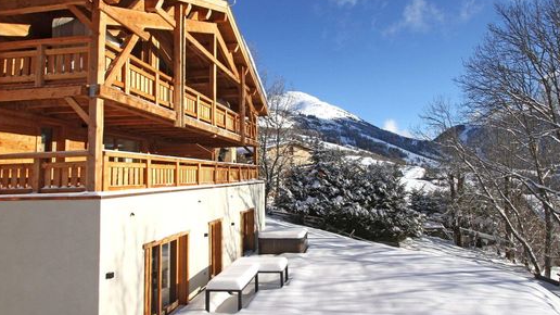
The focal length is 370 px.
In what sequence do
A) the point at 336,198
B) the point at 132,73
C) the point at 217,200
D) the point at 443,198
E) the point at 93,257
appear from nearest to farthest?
the point at 93,257
the point at 132,73
the point at 217,200
the point at 336,198
the point at 443,198

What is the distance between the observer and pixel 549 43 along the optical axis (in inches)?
566

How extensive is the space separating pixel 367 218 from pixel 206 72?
14217 mm

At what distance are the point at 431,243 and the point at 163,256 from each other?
24.6m

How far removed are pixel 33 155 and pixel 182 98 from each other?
3836 millimetres

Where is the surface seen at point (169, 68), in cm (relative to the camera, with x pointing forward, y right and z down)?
(1287, -374, -302)

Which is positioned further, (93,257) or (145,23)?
(145,23)

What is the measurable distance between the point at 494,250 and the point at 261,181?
78.5 feet

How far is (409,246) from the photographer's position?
82.6 ft

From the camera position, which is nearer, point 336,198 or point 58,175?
point 58,175

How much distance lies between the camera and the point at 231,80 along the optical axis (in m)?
15.9

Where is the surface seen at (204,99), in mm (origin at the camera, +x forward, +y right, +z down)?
(11825, -2361, -1831)

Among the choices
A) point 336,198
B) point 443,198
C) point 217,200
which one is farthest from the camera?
point 443,198

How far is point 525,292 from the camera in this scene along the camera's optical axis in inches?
349

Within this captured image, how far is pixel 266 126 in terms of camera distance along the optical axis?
31.7m

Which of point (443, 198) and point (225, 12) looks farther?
point (443, 198)

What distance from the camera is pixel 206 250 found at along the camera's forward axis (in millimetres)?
10461

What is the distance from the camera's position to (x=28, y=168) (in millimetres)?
6622

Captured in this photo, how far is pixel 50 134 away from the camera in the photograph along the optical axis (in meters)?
9.10

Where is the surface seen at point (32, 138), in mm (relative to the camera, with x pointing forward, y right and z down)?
(8382, -5393, -414)

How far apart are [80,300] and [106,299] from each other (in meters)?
0.37

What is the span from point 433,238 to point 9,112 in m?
32.2

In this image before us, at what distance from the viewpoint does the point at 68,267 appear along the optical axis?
603 cm
